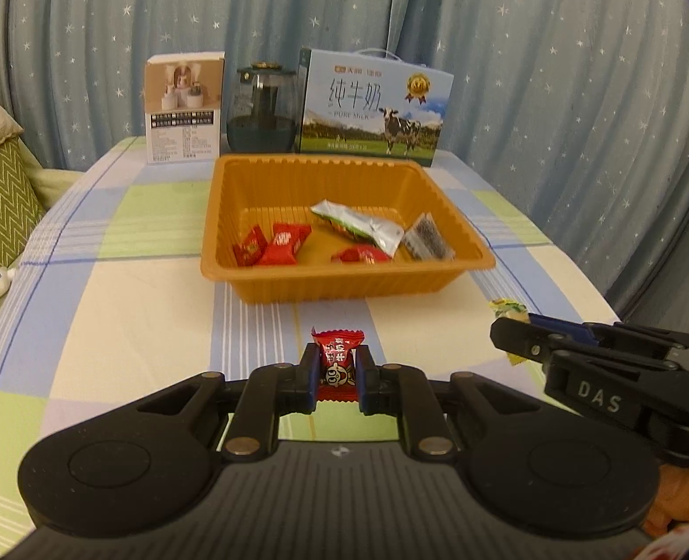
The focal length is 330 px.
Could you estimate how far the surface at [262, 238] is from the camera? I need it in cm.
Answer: 33.3 cm
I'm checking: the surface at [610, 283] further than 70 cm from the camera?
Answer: yes
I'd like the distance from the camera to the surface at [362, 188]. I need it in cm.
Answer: 43.2 cm
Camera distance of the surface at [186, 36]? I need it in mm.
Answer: 613 mm
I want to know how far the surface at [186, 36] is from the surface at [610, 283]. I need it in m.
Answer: 1.567 m
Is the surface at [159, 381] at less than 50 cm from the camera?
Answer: yes
